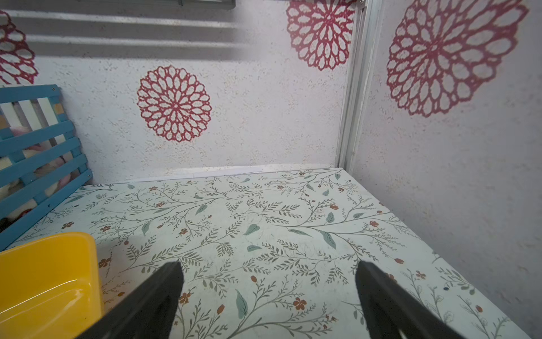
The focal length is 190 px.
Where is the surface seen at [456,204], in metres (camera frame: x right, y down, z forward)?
(0.297, 0.055, 0.298)

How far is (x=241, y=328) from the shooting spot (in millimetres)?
203

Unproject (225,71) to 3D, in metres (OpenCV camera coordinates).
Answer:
(-0.104, -0.214, 0.458)

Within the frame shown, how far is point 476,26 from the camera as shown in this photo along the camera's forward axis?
0.26 m

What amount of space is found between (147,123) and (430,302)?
608mm

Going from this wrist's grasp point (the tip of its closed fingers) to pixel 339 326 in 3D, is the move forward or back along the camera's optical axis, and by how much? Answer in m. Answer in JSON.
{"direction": "forward", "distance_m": 0.109}

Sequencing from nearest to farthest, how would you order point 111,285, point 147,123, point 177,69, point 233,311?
point 233,311, point 111,285, point 177,69, point 147,123

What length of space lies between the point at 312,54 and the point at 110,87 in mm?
482

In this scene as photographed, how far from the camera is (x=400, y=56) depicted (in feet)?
1.26

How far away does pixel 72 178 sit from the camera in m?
0.44

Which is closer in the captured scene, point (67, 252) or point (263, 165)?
point (67, 252)

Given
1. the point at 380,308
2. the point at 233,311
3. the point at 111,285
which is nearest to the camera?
the point at 380,308

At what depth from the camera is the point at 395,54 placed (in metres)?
0.40

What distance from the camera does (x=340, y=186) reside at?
0.46m

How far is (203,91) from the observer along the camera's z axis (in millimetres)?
468

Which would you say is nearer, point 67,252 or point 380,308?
point 380,308

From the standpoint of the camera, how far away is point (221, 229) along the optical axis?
33.4 cm

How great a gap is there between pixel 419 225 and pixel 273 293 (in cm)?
31.0

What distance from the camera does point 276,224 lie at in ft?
1.13

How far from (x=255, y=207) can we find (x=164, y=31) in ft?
1.32

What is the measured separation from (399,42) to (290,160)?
35.1 cm

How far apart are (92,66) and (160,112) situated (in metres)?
0.15

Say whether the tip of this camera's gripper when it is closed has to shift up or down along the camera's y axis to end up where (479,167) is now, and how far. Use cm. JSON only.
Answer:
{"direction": "up", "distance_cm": 5.0}

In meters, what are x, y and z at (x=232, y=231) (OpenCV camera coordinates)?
(-0.062, 0.105, 0.330)

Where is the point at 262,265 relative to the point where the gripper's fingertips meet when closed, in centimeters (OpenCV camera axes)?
(-0.9, 8.0, 17.5)

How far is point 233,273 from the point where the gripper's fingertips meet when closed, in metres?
0.19

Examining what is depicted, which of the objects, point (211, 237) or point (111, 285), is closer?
point (111, 285)
